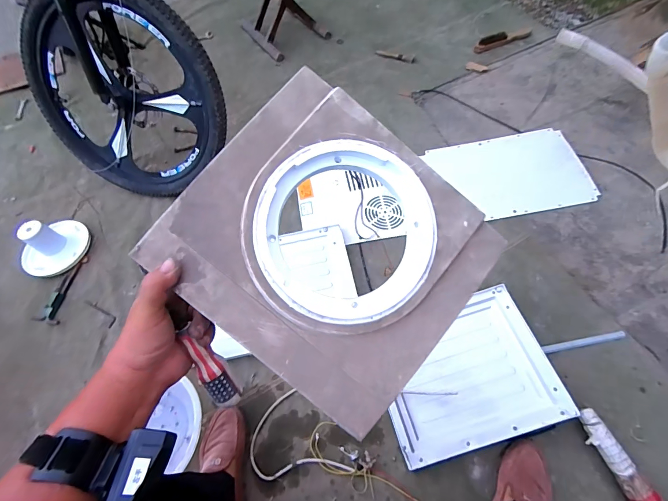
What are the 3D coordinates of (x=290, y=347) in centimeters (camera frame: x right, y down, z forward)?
(-4.3, 9.6, 33.2)

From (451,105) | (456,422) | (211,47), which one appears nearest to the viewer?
(456,422)

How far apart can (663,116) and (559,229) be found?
2.596 ft

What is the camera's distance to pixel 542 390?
0.695m

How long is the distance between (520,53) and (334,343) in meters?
1.353

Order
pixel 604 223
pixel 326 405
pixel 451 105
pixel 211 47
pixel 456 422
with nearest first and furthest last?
pixel 326 405 → pixel 456 422 → pixel 604 223 → pixel 451 105 → pixel 211 47

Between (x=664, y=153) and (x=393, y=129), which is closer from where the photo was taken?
(x=664, y=153)

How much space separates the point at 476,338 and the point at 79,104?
1.491 m

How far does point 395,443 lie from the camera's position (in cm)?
69.0

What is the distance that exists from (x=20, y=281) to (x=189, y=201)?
0.946m

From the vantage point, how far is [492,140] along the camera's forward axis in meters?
1.065

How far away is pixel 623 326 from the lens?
773 millimetres

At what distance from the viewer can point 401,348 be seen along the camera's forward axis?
34.1 centimetres

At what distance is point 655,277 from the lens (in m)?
0.783

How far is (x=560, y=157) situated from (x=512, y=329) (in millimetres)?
587

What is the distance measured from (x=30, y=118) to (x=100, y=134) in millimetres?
296

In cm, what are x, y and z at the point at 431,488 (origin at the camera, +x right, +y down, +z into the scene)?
(19.4, 47.4, 66.2)

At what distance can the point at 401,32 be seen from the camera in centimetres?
130.4

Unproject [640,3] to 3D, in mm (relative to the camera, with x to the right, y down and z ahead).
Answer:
(1245, -1004, 1352)

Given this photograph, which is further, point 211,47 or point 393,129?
point 211,47

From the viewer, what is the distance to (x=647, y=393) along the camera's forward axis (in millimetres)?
715

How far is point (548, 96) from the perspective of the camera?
1114 millimetres
